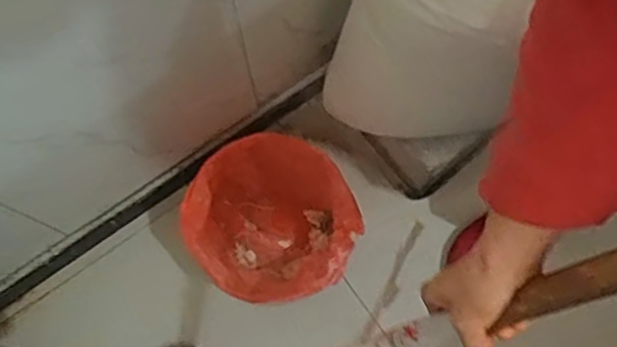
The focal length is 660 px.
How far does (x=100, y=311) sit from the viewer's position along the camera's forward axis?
1291 mm

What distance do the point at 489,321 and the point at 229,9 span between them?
53.4 cm

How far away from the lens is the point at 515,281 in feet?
1.633

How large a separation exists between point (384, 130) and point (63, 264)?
0.639 metres

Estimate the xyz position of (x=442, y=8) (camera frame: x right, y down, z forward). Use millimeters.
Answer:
(159, -196, 785)

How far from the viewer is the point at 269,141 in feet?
3.777

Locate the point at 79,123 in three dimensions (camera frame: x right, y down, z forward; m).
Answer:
(-0.295, -0.065, 0.849)

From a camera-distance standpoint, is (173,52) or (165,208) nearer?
(173,52)

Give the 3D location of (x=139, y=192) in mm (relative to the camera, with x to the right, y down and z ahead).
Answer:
(-300, 34, 1174)

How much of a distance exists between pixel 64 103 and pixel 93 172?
21.8 centimetres

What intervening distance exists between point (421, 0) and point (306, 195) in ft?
1.610

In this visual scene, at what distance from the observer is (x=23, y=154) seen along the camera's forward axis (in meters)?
0.827

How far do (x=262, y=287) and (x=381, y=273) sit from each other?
274 millimetres

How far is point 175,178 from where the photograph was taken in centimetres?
121.2

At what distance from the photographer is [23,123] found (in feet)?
2.525

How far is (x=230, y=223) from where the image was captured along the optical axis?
1.188 metres

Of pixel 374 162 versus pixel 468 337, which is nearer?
pixel 468 337

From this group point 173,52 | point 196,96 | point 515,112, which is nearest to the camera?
point 515,112

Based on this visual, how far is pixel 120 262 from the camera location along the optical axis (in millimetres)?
1280

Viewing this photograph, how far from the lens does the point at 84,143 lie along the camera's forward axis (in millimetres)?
898

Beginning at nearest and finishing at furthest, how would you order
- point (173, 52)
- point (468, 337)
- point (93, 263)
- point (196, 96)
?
1. point (468, 337)
2. point (173, 52)
3. point (196, 96)
4. point (93, 263)

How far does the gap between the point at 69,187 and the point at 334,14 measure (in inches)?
19.44

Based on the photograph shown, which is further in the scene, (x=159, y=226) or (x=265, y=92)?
(x=159, y=226)
